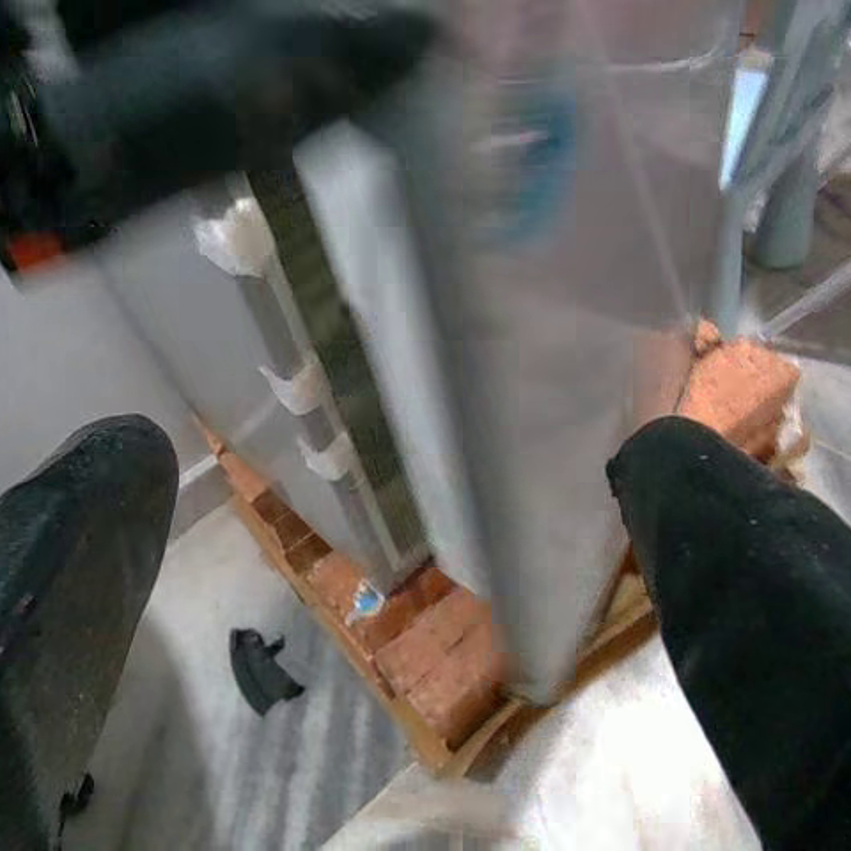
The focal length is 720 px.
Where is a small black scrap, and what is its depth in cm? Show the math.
Pixel: (257, 669)
Edges: (247, 629), (277, 703)
Size in pixels = √((277 − 247)² + (703 − 629)²) = 80 px
True size ≈ 10.1 cm
Distance = focal length × true size / size in pixels = 720 × 10.1 / 80 = 90.9 cm
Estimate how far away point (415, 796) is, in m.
0.775
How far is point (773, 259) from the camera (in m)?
1.082
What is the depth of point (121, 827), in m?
0.842
